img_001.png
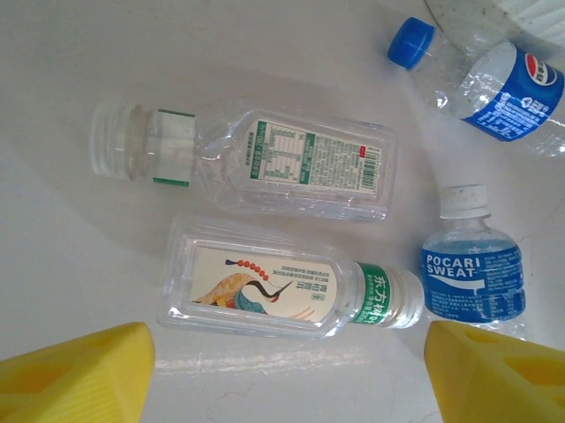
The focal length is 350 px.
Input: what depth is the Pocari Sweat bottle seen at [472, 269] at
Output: 218 mm
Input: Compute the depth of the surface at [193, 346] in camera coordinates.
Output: 221 mm
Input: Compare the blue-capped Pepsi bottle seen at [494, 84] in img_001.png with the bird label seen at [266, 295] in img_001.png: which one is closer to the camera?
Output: the bird label
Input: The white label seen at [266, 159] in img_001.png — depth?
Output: 173 mm
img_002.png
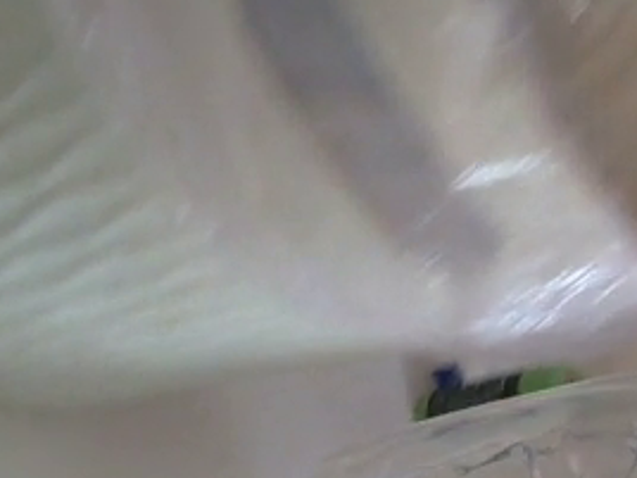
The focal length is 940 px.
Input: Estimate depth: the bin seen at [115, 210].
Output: 263 mm
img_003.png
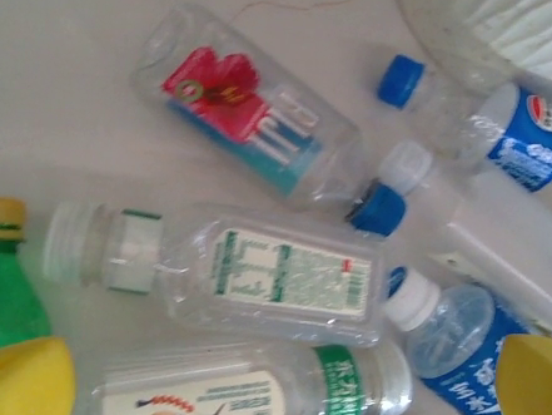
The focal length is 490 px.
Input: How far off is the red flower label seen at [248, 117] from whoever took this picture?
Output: 241 mm
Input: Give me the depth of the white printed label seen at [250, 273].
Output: 225 mm
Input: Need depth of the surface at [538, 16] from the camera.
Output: 247 mm
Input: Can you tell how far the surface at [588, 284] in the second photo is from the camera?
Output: 220 mm
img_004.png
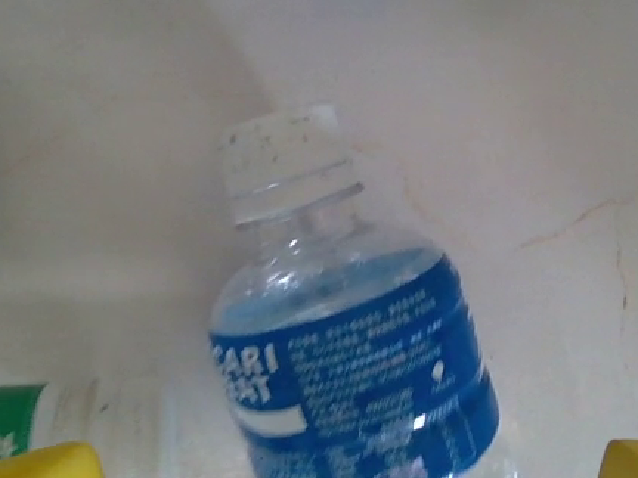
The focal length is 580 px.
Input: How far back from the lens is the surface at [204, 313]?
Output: 170 mm
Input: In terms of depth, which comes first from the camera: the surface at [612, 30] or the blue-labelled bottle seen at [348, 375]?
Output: the blue-labelled bottle seen at [348, 375]
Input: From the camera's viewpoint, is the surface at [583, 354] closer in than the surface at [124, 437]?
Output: no
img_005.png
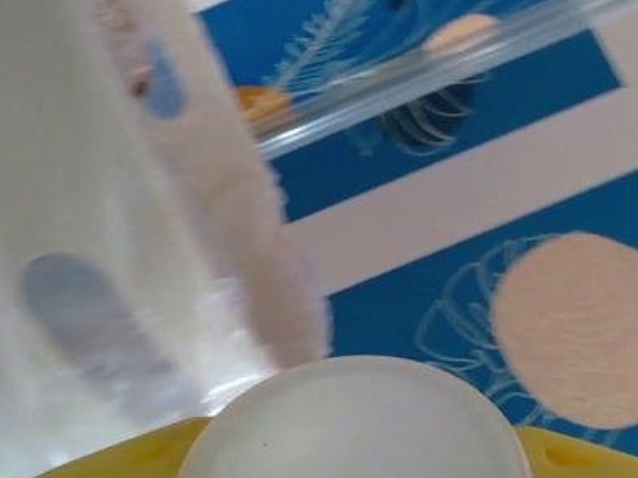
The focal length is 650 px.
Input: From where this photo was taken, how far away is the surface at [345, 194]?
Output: 875 mm
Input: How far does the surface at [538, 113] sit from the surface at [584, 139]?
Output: 70 mm
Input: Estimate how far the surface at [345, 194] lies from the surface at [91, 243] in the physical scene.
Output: 702 mm
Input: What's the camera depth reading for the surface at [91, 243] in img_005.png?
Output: 182 mm
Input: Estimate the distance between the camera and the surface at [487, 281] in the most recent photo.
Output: 817 mm
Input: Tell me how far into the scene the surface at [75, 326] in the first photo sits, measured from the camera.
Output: 201 mm
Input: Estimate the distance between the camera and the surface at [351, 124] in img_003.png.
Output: 257 mm
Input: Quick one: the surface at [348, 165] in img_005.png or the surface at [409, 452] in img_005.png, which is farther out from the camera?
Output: the surface at [348, 165] in img_005.png
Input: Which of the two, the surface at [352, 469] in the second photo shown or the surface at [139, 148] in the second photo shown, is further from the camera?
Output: the surface at [352, 469] in the second photo shown
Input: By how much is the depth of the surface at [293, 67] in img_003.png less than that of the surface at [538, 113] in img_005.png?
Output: 544 mm
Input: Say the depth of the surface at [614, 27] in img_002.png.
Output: 391 mm
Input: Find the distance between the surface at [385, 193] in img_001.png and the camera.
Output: 191 mm
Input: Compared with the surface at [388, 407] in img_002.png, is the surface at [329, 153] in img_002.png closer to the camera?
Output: yes
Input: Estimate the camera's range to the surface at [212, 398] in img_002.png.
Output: 497 mm
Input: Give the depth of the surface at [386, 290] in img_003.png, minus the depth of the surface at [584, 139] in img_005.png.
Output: -589 mm
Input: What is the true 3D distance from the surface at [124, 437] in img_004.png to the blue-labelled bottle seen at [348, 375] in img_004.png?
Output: 55 mm
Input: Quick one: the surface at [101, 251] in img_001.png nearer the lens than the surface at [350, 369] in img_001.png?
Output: yes
